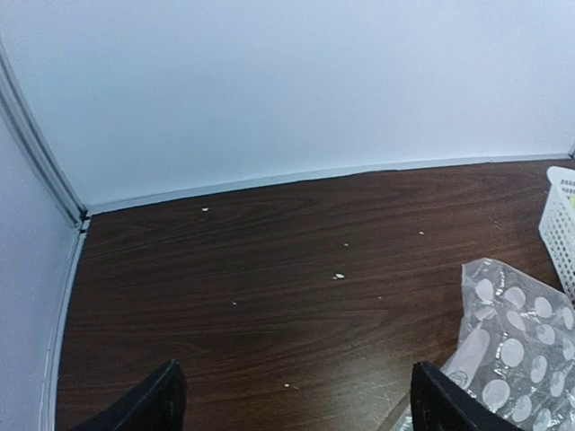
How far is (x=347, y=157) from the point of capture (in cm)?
48.8

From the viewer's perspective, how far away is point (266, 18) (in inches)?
12.16

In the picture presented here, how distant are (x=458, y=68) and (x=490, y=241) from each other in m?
0.276

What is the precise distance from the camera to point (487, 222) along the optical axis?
0.409 meters

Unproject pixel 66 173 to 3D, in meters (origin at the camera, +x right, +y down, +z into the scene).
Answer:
(-0.376, -0.084, 0.396)

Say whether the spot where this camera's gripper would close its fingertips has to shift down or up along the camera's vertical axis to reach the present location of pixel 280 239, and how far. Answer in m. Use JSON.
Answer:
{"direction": "up", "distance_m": 0.034}

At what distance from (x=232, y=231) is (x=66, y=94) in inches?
12.27

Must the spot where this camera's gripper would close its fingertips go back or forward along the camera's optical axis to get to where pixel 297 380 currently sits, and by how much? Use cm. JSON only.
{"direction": "forward", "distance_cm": 18.2}

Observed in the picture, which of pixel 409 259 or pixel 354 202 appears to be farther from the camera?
pixel 354 202

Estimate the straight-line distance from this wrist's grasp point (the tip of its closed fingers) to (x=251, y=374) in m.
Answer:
0.215

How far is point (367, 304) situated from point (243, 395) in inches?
6.59

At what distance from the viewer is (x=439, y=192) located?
1.480 ft

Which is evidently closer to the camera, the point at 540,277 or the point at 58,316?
the point at 58,316

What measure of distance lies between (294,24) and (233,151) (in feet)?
0.676

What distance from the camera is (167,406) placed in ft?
0.259

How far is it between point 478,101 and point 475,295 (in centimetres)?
36.6

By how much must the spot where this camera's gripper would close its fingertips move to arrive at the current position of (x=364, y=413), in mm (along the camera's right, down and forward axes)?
(66, 131, 157)

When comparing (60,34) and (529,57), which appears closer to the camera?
(60,34)

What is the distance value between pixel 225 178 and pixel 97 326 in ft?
0.962

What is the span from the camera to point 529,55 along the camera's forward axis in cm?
37.5

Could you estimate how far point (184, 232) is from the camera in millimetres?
400

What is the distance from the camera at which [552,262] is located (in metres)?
0.353

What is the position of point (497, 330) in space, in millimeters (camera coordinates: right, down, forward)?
(188, 99, 226)

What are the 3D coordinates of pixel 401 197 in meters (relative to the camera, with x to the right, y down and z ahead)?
(0.162, -0.041, 0.441)

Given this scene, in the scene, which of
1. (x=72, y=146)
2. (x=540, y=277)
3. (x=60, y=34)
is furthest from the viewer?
(x=72, y=146)

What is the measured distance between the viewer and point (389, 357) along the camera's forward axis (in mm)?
287

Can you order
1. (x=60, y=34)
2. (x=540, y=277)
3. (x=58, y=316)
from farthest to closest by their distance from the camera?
(x=540, y=277) > (x=58, y=316) > (x=60, y=34)
